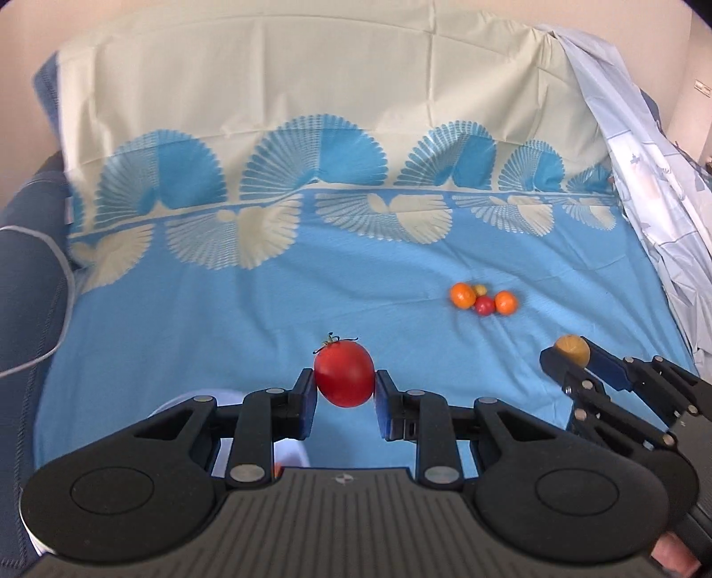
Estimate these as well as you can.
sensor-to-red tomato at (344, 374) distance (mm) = 133
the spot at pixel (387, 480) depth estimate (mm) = 59
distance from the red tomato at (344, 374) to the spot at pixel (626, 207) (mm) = 1039
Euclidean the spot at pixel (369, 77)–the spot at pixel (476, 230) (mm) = 345
